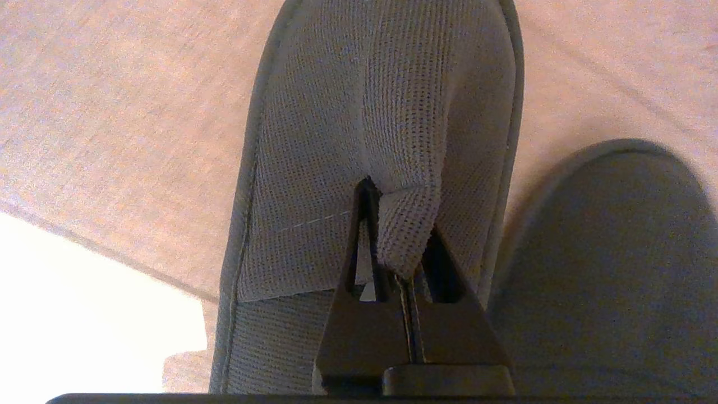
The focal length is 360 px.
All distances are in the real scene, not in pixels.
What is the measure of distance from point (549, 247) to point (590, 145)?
0.226 ft

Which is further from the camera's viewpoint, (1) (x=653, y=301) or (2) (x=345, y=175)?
(1) (x=653, y=301)

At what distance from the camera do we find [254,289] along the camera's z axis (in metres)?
0.13

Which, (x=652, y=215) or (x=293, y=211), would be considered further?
(x=652, y=215)

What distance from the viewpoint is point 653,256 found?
0.618 ft

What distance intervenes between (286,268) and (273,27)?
0.328 ft

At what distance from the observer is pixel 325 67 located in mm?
134

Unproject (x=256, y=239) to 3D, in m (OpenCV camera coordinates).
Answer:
(-0.039, 0.014, 0.135)

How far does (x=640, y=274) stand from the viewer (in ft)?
0.61

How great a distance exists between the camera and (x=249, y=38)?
0.15 meters

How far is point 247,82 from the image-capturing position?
154mm

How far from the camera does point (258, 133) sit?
0.14 metres

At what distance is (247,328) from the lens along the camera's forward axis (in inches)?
5.32

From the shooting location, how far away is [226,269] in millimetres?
140

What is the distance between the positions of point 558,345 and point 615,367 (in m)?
0.03

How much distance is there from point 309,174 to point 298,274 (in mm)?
37

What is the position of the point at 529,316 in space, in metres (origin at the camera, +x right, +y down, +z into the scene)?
(0.080, 0.054, 0.169)

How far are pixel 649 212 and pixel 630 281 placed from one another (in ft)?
0.13

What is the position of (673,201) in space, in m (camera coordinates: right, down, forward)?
(0.172, 0.000, 0.196)

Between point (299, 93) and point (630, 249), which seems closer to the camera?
point (299, 93)

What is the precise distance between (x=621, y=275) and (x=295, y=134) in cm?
17.6
